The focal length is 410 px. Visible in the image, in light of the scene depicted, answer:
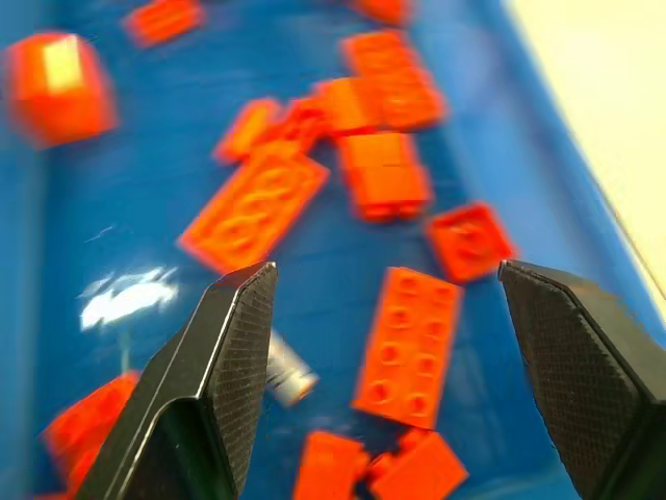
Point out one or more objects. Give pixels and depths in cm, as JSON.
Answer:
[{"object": "battery", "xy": [282, 372], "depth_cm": 14.6}]

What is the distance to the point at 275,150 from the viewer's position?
0.597 ft

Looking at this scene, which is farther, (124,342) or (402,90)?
(402,90)

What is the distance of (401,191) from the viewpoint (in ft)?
0.588

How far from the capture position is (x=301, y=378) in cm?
14.7

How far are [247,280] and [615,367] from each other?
0.063 m

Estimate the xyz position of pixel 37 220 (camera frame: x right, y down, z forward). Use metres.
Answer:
(-0.121, -0.012, 0.169)

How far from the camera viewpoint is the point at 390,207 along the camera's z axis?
17.9cm

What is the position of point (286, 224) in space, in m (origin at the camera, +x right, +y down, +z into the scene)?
(-0.017, -0.010, 0.173)

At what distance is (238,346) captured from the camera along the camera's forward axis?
7.2 cm

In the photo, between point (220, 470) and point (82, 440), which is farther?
point (82, 440)

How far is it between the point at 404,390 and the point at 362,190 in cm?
8.3

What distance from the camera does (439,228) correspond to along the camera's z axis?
178 millimetres

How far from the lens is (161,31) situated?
21.8 cm

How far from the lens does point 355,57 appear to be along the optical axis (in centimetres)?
21.7

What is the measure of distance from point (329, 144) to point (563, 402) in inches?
5.96
